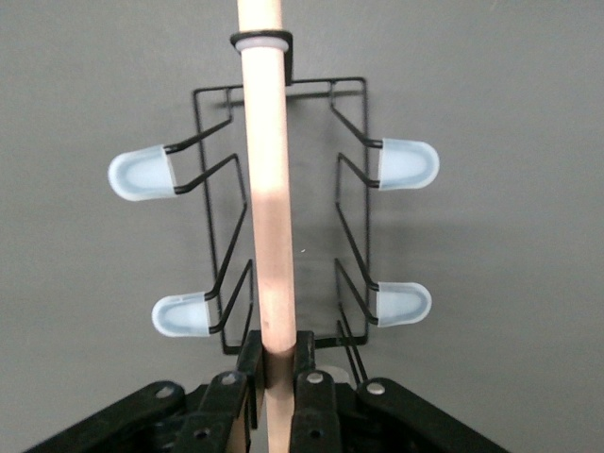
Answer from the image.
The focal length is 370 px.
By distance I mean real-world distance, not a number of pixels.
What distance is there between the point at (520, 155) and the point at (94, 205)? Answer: 38.3 centimetres.
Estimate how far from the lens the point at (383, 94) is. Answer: 30.8 centimetres.
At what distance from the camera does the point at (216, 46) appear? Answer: 30.2 centimetres.
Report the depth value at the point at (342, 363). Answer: 36.5 centimetres.
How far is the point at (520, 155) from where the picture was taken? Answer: 31.7 centimetres.
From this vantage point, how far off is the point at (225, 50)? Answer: 30.2 centimetres.
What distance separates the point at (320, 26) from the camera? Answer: 29.7 centimetres.
